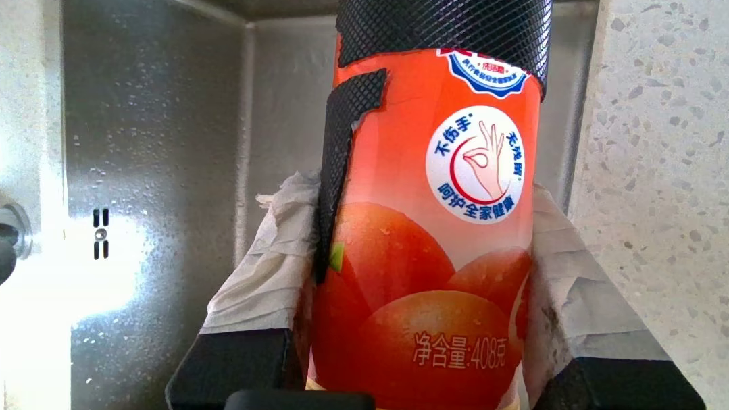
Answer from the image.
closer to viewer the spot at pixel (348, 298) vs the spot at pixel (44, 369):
The spot at pixel (348, 298).
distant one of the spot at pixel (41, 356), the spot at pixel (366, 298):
The spot at pixel (41, 356).
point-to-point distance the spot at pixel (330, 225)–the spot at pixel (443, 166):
31 millimeters.
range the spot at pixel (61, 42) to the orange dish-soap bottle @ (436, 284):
402 millimeters.
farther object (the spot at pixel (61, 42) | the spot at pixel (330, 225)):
The spot at pixel (61, 42).
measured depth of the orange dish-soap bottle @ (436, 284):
96 millimeters.
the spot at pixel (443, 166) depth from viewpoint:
97 millimeters.
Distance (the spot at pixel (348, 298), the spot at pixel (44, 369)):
432 millimeters.
